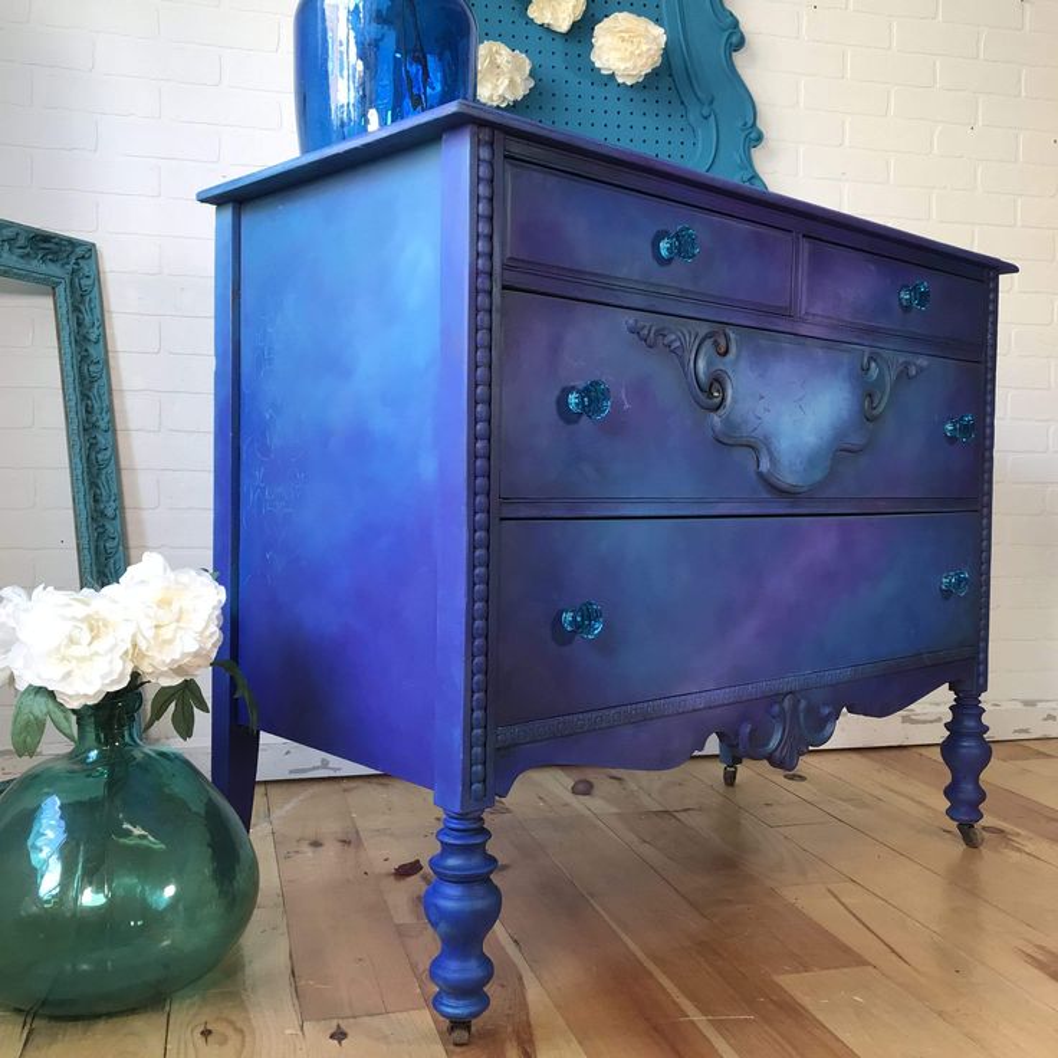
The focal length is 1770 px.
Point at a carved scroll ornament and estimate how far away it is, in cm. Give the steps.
Pixel: (782, 394)
Endpoints: (630, 331), (874, 420)
Size in the image = √((874 - 630)² + (420 - 331)²) = 260 px
Physical size ≈ 33.4 cm
Depth = focal length × physical size / size in the image = 1770 × 33.4 / 260 = 227.4 cm
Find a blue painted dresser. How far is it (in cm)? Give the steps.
Pixel: (584, 477)
Endpoints: (217, 442), (986, 513)
Size in the image = √((986 - 217)² + (513 - 442)²) = 772 px
Physical size ≈ 92.7 cm
Depth = focal length × physical size / size in the image = 1770 × 92.7 / 772 = 212.5 cm
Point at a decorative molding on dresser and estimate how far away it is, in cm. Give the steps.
Pixel: (480, 456)
Endpoints: (480, 801), (486, 128)
Size in the image = √((486 - 480)² + (801 - 128)²) = 673 px
Physical size ≈ 72.8 cm
Depth = focal length × physical size / size in the image = 1770 × 72.8 / 673 = 191.5 cm
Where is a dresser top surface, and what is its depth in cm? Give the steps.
Pixel: (555, 141)
Endpoints: (210, 187), (1015, 268)
Size in the image = √((1015 - 210)² + (268 - 187)²) = 809 px
Physical size ≈ 93.9 cm
Depth = focal length × physical size / size in the image = 1770 × 93.9 / 809 = 205.4 cm
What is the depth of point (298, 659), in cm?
218.5
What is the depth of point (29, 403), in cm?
264.9
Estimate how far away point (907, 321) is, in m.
2.476
